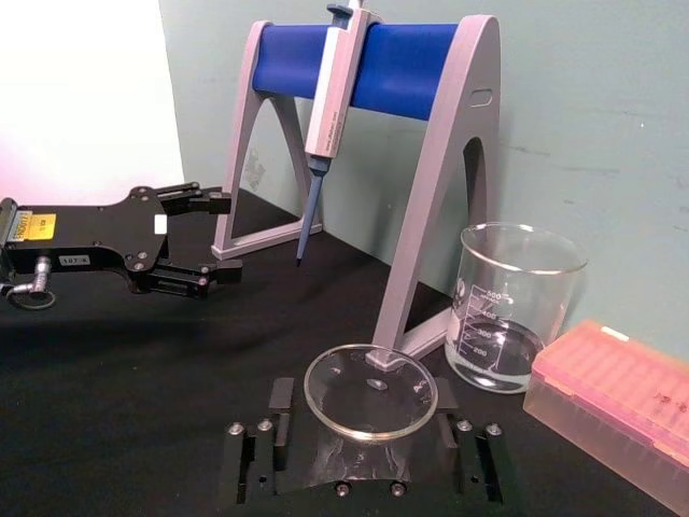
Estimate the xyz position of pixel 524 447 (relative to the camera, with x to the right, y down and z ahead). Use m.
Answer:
(0.130, 0.135, 0.300)

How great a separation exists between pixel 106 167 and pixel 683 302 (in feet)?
3.399

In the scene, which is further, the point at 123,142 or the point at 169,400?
the point at 123,142

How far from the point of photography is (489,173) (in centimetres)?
35.0

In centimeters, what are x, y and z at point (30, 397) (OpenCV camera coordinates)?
(-23.8, 10.7, 32.1)

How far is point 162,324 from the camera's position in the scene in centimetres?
40.9

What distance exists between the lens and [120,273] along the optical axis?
11.72 inches

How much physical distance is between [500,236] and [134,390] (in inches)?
12.95

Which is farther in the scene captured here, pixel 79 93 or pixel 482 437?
pixel 79 93

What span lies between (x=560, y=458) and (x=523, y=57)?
313 mm

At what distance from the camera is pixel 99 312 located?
0.423 m

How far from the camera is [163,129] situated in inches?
38.80

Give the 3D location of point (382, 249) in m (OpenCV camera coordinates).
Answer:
(0.053, -0.012, 0.551)

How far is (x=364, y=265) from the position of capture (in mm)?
540

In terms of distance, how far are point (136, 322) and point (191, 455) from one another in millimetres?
177

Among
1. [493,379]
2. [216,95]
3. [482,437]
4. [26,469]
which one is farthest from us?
[216,95]

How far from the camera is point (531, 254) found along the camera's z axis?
35.9 centimetres

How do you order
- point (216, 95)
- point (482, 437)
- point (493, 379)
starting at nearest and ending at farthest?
point (482, 437) → point (493, 379) → point (216, 95)

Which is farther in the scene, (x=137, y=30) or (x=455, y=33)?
(x=137, y=30)

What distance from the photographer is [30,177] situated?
87.2 cm

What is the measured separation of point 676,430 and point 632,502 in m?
0.055

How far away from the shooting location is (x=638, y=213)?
0.318 meters

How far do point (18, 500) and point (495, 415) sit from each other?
320 millimetres
